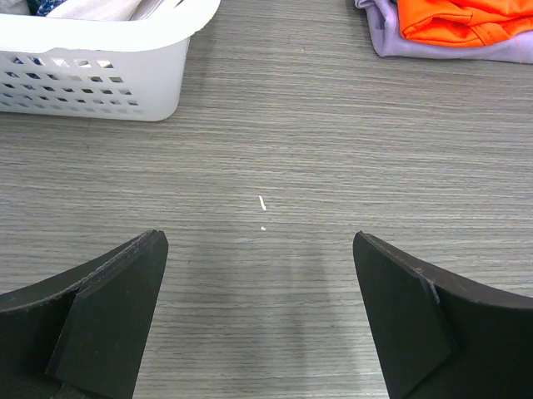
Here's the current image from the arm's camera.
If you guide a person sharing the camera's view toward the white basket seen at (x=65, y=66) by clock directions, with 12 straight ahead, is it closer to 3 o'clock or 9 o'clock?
9 o'clock.
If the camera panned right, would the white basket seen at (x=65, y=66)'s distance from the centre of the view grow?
Yes.
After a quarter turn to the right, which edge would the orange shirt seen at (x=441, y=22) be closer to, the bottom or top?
Bottom.
